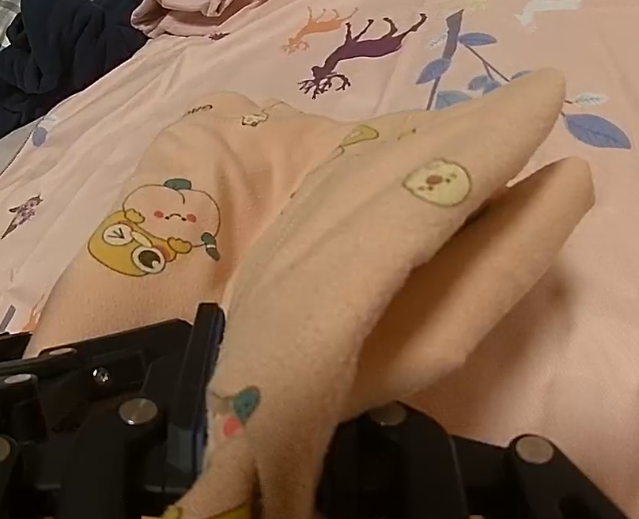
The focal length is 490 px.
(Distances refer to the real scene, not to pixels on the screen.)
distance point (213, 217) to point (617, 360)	16.8 cm.
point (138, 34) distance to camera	56.7 cm.
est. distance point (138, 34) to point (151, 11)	3.9 cm.
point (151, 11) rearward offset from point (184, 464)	47.2 cm.
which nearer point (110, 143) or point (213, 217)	Point (213, 217).
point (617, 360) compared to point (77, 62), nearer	Point (617, 360).
